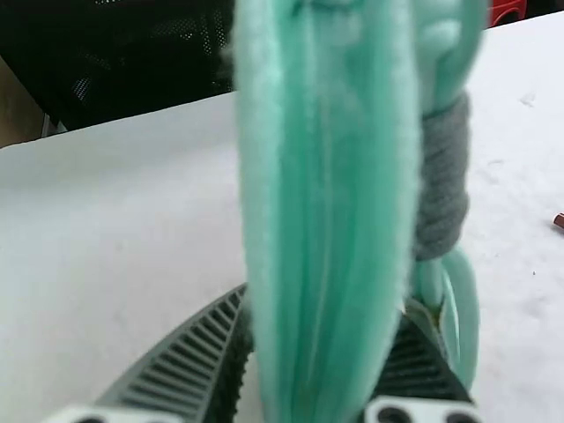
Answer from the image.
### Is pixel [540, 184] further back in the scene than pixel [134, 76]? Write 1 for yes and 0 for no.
0

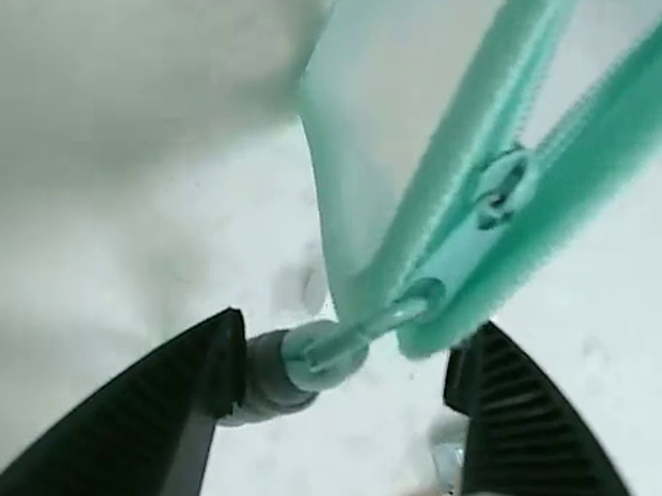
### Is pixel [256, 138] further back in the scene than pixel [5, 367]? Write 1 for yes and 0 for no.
1

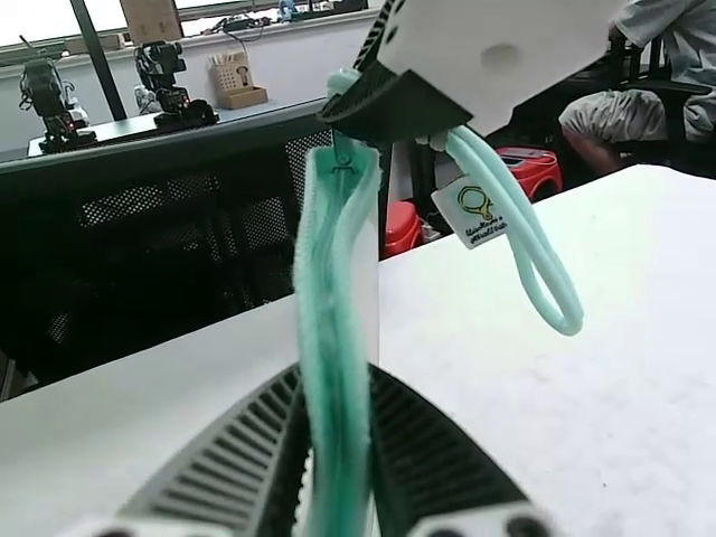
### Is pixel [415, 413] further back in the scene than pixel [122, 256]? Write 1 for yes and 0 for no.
0

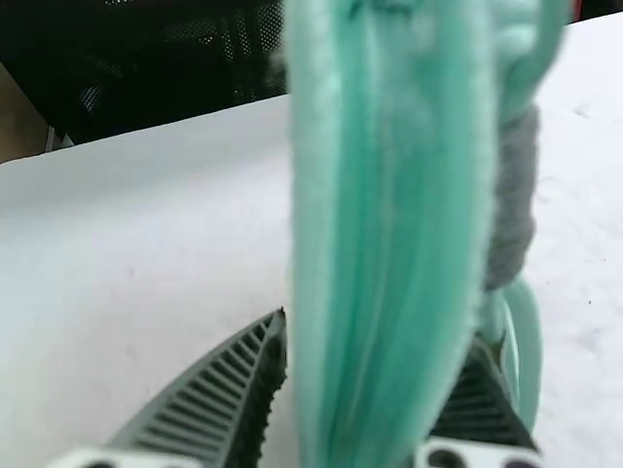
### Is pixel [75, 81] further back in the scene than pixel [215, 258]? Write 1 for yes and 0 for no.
1

